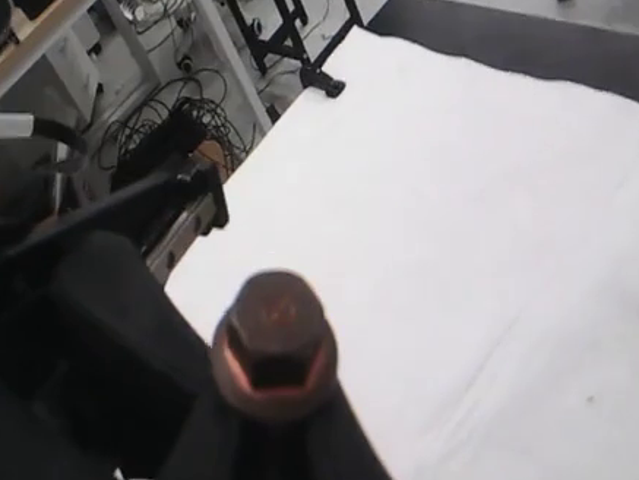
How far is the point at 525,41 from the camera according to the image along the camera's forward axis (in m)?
0.668

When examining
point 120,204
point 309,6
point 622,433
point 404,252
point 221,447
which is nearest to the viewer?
point 221,447

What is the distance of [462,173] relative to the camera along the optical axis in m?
0.597

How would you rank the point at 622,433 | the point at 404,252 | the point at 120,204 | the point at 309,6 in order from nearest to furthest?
1. the point at 120,204
2. the point at 622,433
3. the point at 404,252
4. the point at 309,6

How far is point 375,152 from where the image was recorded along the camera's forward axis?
0.666 m

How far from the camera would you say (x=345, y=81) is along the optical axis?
762mm

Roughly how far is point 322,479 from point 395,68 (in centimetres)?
67.7

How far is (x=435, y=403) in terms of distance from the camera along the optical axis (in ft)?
1.561

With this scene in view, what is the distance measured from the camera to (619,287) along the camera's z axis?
0.470 m

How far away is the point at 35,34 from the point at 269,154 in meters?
0.886

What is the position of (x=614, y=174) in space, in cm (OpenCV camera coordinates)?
(20.4, -4.6, 52.6)

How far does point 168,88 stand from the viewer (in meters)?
2.178

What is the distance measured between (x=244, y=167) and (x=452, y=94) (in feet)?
0.720

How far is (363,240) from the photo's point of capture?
59.9 cm

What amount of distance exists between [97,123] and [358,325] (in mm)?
1779

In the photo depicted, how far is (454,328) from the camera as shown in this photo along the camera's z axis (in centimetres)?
50.6

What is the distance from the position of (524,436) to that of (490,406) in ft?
0.093

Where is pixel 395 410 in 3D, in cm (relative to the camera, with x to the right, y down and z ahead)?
(4.8, 10.9, 48.5)

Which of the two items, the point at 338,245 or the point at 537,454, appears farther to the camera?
the point at 338,245

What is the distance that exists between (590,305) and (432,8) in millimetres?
419

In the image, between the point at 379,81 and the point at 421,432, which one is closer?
the point at 421,432

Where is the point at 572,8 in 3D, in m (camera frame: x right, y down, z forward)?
(0.629, -0.579, 1.863)

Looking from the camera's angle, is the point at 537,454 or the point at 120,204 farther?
the point at 537,454
